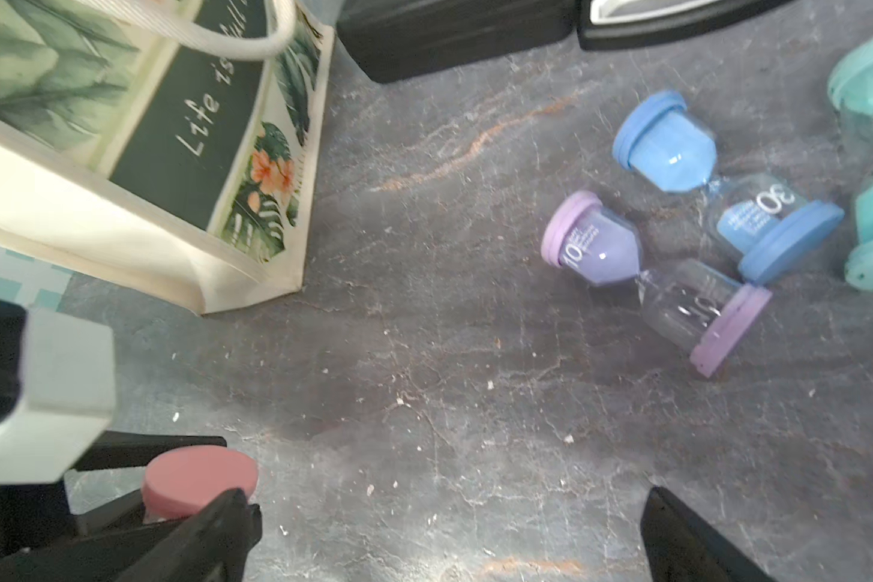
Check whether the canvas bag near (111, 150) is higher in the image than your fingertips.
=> yes
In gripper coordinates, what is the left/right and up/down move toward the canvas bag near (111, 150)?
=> left by 19.5 cm; up by 5.2 cm
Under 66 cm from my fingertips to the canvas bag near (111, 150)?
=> yes
